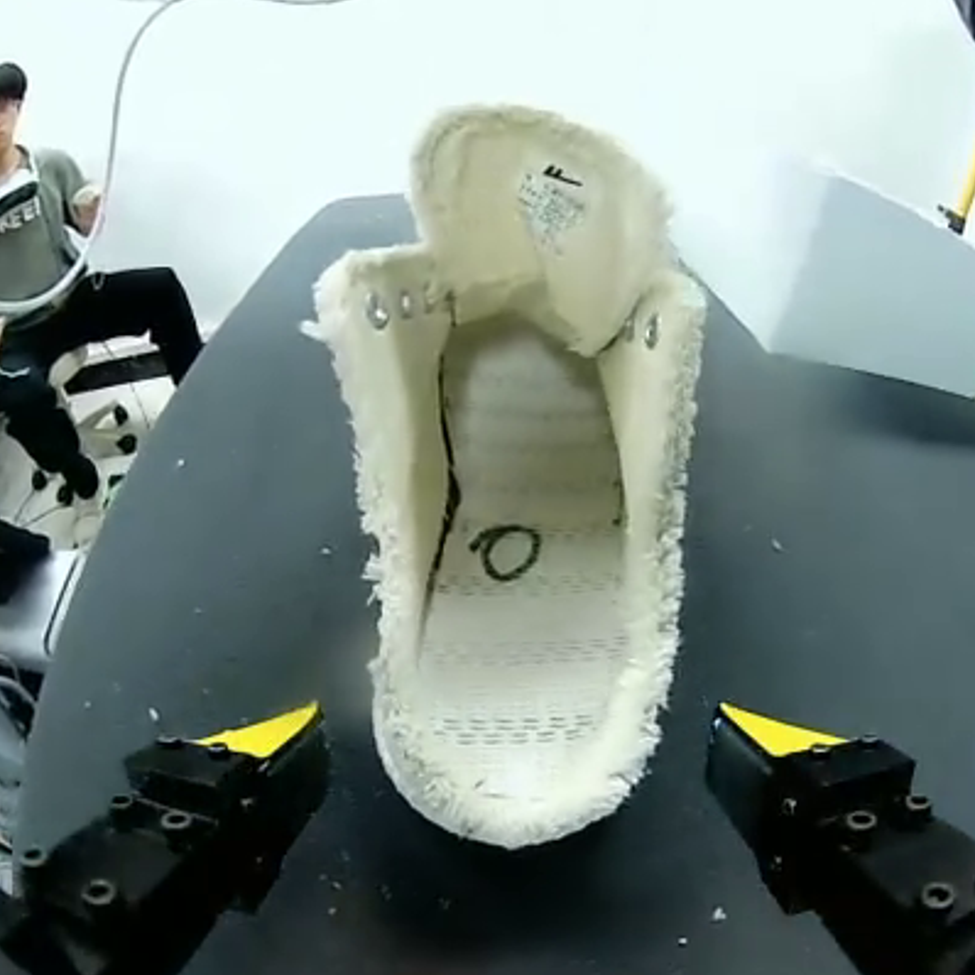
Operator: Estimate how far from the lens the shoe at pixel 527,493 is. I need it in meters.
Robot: It's 0.196m away.
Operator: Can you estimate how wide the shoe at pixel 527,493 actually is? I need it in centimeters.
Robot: The shoe at pixel 527,493: about 7.8cm.
